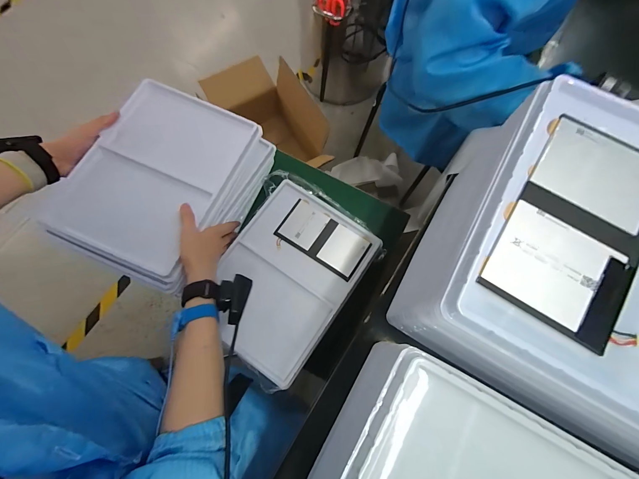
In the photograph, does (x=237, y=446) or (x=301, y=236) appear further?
(x=301, y=236)

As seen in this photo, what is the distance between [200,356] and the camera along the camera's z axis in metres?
0.359

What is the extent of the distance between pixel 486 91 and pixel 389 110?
355 mm

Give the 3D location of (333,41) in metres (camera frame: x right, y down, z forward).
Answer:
(0.050, -0.708, 1.039)

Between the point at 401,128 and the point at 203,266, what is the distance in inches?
21.72

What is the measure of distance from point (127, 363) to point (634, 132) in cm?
65.5

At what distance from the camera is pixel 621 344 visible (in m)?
0.201

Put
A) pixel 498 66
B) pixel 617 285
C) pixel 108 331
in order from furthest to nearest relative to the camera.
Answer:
pixel 108 331 → pixel 498 66 → pixel 617 285

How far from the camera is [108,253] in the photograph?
0.462 m

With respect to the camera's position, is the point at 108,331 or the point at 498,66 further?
the point at 108,331

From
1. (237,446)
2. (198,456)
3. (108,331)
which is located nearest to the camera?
(198,456)

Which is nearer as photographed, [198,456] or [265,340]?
[198,456]

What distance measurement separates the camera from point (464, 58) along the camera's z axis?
38.1 cm

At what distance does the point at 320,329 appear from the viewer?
0.529 metres

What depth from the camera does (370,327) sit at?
15.32 inches

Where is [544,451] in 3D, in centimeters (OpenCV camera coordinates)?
(33.9, 32.1, 44.0)

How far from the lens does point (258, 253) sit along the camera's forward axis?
564 mm

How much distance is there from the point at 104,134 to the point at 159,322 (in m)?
0.733

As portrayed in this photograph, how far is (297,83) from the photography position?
3.288 feet

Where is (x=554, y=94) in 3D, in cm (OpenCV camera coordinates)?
(20.4, -12.7, 25.3)

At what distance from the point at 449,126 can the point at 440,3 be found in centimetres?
32.6

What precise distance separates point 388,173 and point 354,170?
0.460ft

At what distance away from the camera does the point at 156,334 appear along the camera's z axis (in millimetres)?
1020
